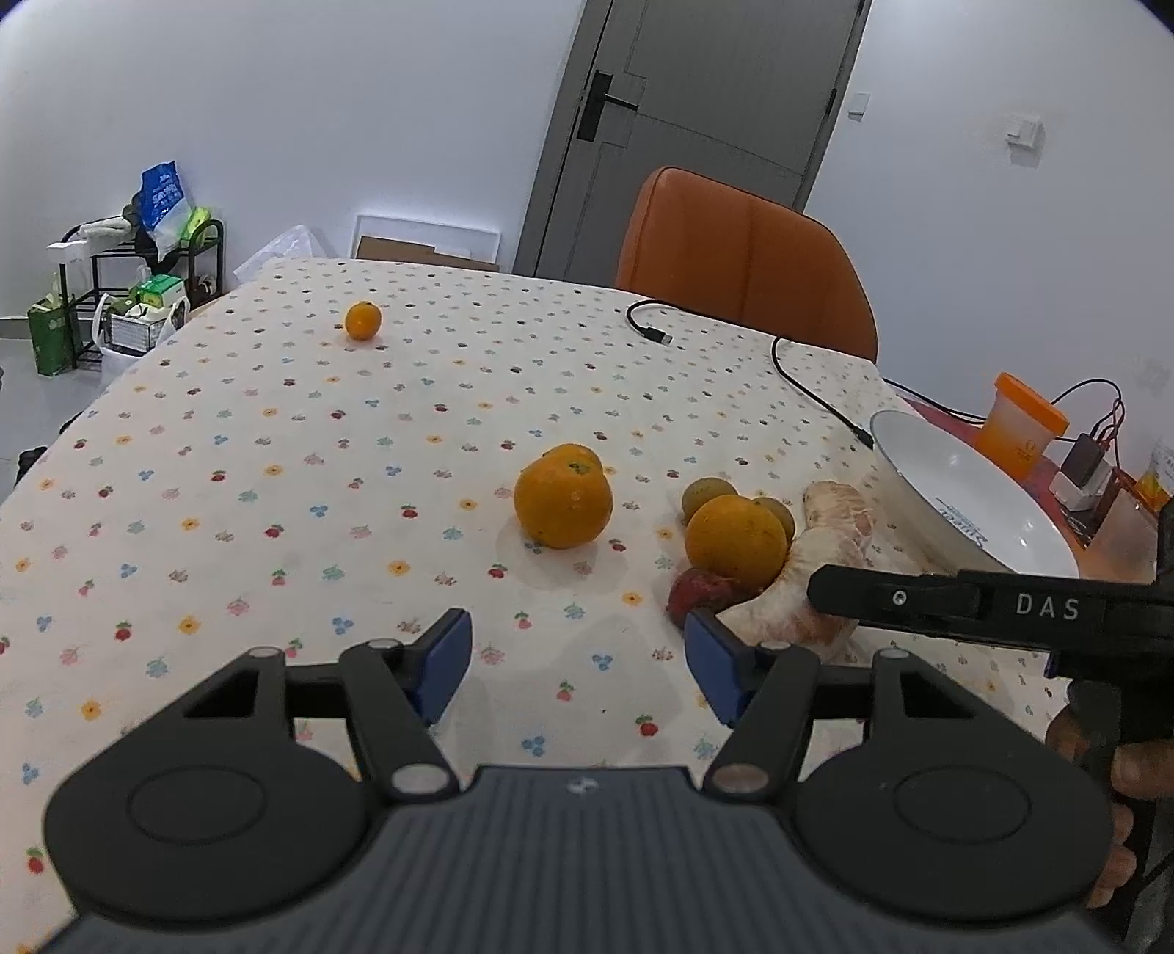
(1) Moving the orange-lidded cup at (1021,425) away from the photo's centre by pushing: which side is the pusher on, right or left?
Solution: left
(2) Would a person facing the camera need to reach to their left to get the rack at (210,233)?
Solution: no
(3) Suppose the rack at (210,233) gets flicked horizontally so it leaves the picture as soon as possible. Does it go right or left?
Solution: left
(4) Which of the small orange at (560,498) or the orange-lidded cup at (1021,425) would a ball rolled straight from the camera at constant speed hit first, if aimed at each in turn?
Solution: the small orange
